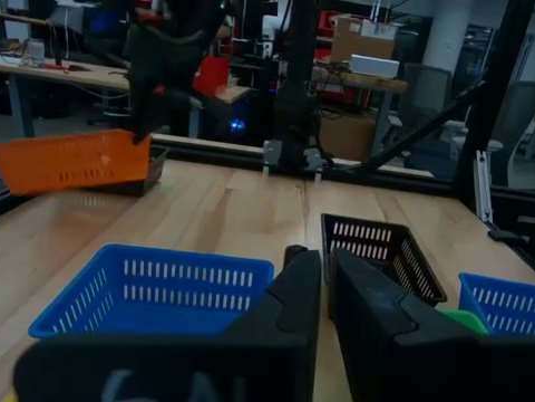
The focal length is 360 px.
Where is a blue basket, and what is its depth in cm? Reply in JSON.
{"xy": [143, 290], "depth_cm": 34.7}
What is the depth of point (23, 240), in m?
0.420
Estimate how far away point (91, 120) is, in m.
3.587
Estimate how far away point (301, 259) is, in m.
0.095
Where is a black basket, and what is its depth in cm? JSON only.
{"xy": [380, 241], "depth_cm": 47.3}
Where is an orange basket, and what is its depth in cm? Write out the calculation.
Location: (64, 162)
Edges: (69, 135), (74, 186)
Size in pixels = √((74 - 69)² + (186 - 135)²) = 51 px
True size ≈ 7.0 cm
Depth = focal length × true size / size in pixels = 360 × 7.0 / 51 = 49.4 cm
